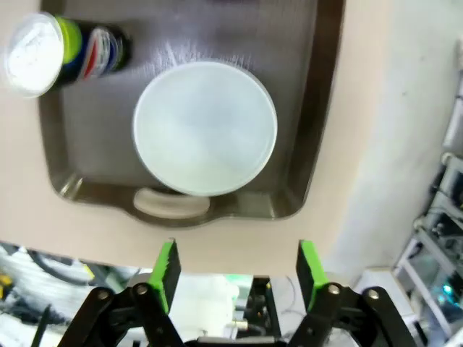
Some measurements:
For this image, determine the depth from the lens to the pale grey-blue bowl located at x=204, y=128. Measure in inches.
9.9 in.
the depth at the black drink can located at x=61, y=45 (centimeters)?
10.5 cm.
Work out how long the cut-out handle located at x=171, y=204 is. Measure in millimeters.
84 mm.
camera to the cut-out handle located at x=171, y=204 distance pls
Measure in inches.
11.4 in.
